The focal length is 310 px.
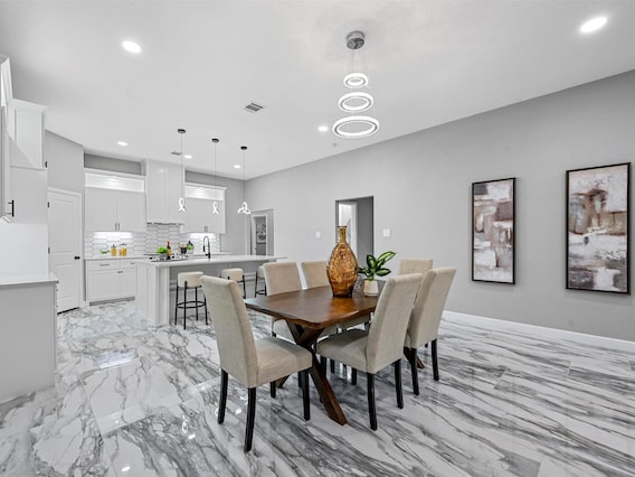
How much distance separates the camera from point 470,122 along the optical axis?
4.46 meters

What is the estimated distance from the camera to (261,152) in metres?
5.99

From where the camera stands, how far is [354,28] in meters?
2.49

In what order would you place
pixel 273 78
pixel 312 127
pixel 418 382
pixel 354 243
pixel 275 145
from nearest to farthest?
pixel 418 382 → pixel 273 78 → pixel 312 127 → pixel 275 145 → pixel 354 243

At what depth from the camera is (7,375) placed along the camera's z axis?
2.26 metres

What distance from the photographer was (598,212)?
11.5ft

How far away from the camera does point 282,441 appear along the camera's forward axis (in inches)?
73.2

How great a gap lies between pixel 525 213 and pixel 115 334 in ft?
17.7

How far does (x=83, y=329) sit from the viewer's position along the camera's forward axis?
13.2 ft

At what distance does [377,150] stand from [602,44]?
309 centimetres

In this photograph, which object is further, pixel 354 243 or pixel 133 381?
pixel 354 243

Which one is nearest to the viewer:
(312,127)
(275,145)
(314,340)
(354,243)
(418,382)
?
(314,340)

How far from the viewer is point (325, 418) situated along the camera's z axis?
2114mm

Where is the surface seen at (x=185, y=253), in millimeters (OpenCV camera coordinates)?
(-2557, 289, 5901)

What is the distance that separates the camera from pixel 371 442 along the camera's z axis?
6.12 feet

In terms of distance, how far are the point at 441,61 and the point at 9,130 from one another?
175 inches

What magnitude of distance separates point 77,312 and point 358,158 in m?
5.47

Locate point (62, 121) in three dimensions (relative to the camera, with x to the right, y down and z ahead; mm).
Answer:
(-3622, -1656, 4269)

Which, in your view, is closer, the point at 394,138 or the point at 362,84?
the point at 362,84

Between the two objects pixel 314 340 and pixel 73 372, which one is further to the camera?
pixel 73 372

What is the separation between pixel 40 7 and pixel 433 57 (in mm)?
3177

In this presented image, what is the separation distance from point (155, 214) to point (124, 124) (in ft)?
8.09

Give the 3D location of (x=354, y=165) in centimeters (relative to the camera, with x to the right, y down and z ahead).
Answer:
(70, -139, 595)
